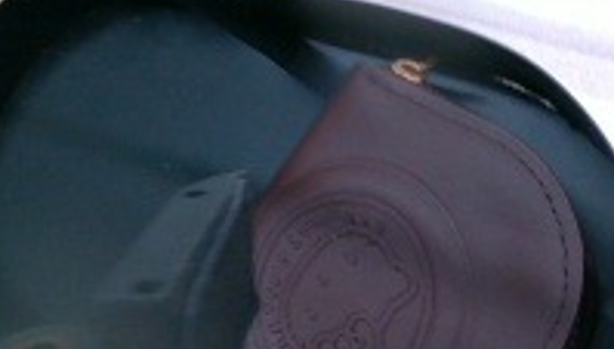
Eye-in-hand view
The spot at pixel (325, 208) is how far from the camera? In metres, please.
Somewhere near 0.159 metres.

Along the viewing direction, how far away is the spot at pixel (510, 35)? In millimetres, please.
183 millimetres from the camera.

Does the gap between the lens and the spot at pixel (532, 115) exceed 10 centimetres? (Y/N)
Y

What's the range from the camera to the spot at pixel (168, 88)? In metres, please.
0.257 metres, roughly.

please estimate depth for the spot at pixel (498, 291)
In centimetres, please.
It's about 13.1 centimetres away.

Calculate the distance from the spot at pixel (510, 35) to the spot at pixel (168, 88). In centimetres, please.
Estimated: 13.1 centimetres.

